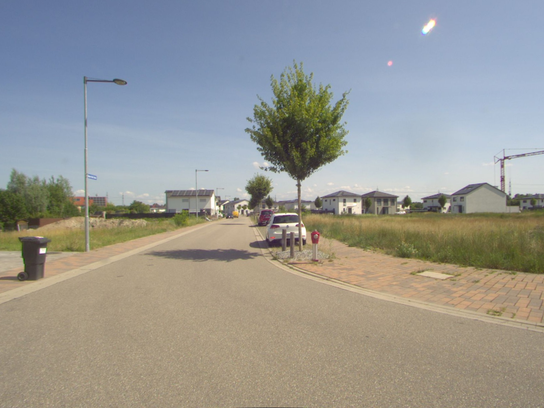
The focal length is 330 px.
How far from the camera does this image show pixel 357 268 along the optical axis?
30.3 ft

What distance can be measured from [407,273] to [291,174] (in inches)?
205

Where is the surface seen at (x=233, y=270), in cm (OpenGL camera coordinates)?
(-107, -175, -919)

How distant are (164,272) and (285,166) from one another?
5.59 metres

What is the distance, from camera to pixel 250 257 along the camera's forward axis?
11908mm

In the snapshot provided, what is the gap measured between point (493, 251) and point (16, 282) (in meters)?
11.8

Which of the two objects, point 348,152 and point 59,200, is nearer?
point 348,152

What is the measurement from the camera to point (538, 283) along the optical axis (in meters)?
6.84

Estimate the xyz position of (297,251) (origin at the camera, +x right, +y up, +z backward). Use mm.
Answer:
(952, -1675, -12260)

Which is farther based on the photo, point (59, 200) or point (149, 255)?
point (59, 200)

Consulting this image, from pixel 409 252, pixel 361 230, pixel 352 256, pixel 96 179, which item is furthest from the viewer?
pixel 361 230

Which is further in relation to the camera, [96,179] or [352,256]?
[96,179]

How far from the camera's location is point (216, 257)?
1172 centimetres

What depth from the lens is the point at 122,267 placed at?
9303 mm

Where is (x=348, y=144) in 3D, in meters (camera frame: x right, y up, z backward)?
(2.83, 2.12, -12.39)

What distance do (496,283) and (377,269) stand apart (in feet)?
8.88

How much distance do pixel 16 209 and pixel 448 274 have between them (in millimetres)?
58111

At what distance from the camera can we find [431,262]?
9567 millimetres

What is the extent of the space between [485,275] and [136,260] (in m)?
9.82

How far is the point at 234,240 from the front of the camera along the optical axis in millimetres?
18457

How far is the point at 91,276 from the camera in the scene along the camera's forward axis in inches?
316

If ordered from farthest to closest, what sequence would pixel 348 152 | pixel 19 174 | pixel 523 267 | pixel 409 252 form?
pixel 19 174
pixel 348 152
pixel 409 252
pixel 523 267

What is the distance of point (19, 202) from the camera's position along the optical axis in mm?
49161
